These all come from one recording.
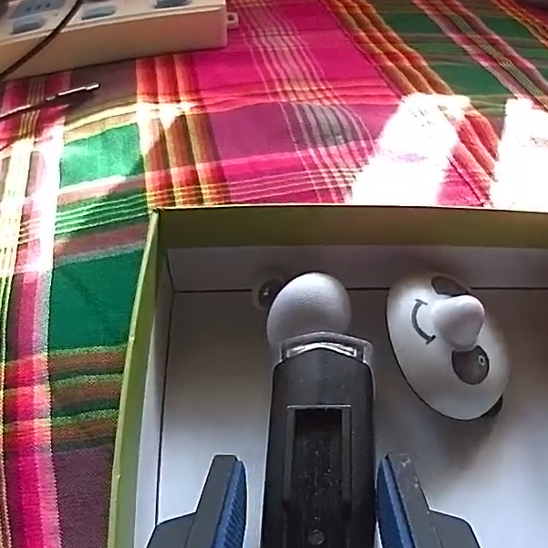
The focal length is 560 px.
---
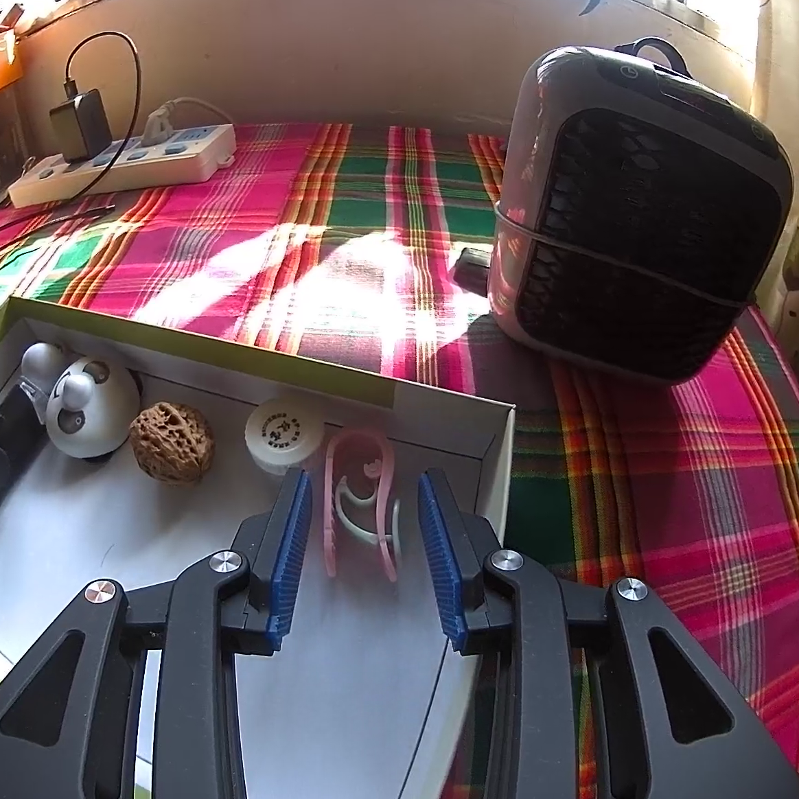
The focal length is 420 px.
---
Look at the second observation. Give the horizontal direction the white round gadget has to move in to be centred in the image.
Right
